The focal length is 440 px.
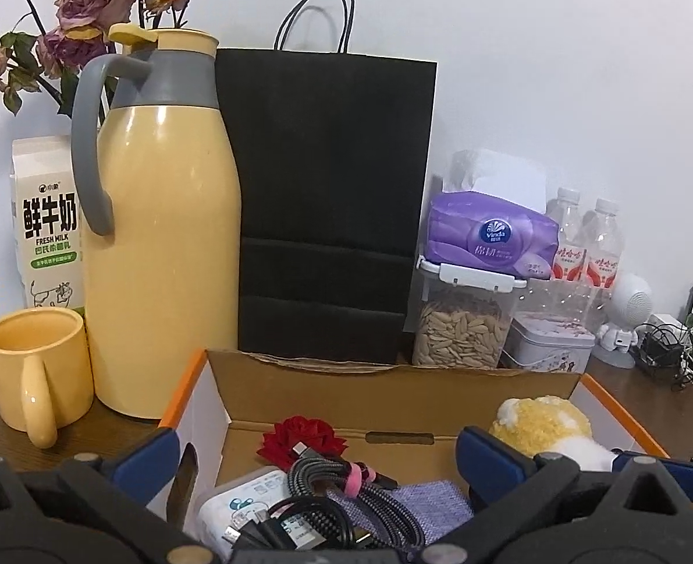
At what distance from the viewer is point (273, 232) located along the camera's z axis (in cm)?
43.7

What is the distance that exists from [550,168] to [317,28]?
1.143 feet

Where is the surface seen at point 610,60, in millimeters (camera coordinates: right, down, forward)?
(384, -327, 484)

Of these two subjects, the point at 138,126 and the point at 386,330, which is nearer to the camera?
the point at 138,126

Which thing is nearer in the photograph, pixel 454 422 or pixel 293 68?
pixel 454 422

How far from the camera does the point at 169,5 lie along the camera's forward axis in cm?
26.3

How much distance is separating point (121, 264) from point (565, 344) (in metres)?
0.46

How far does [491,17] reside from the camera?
1.537 feet

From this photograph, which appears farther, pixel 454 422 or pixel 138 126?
pixel 454 422

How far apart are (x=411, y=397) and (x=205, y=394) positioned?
158 mm

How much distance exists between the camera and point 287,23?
465 millimetres

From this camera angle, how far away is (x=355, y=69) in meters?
0.39

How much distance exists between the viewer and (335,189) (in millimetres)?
424

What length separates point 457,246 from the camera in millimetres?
422

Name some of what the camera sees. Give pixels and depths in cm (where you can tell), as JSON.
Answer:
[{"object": "red fabric flower", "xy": [302, 435], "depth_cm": 27.7}, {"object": "coiled black cable", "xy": [322, 493]}, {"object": "milk carton", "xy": [46, 225], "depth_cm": 35.1}, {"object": "purple cloth", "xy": [430, 502], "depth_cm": 26.2}, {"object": "seed jar", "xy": [462, 324], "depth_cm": 44.2}, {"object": "black paper bag", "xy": [328, 202], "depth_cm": 42.8}]

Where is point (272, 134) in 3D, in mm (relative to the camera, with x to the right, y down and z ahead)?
(-72, -148, 412)

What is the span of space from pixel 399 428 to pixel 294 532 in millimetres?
185

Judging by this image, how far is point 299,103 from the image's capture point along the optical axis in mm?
404
